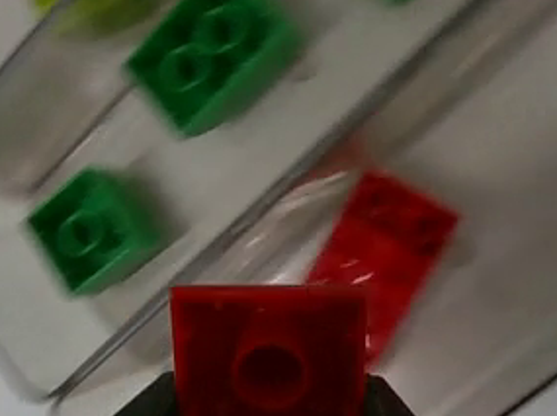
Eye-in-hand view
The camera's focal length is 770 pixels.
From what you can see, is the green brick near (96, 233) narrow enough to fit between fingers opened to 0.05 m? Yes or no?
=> yes
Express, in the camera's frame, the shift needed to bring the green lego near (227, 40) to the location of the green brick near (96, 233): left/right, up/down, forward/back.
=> left: 0.044 m, down: 0.058 m and forward: 0.015 m
